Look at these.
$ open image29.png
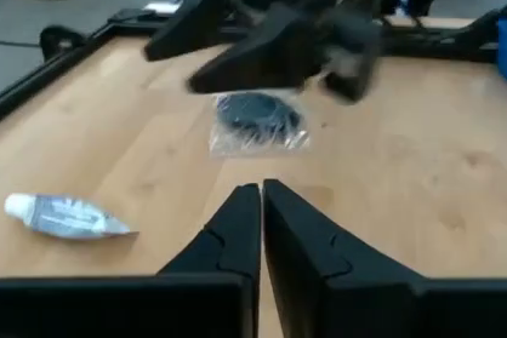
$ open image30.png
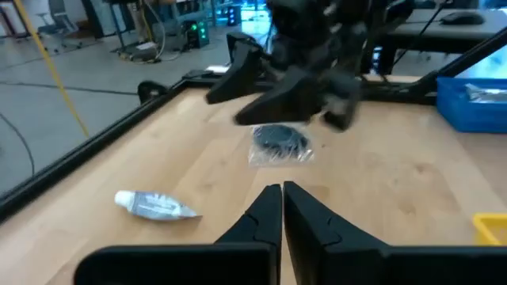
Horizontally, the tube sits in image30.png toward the left.
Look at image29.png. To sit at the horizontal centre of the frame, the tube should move right.
